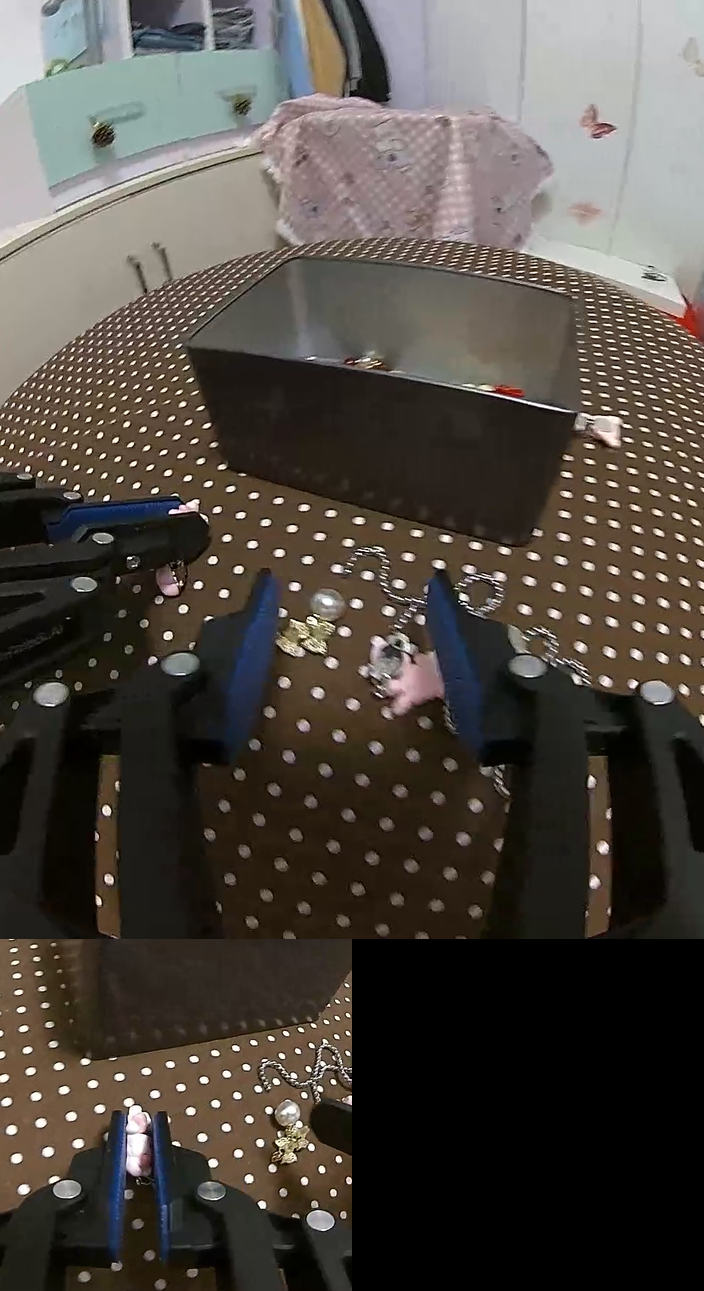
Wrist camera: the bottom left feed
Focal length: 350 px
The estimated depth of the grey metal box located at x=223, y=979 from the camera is 0.127 m.
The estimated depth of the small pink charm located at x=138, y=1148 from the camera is 0.118 m.
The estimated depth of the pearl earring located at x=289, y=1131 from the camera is 0.148 m.
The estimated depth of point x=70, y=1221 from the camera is 0.077 m.
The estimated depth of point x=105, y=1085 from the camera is 0.141 m.
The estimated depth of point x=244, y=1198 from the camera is 0.083 m.
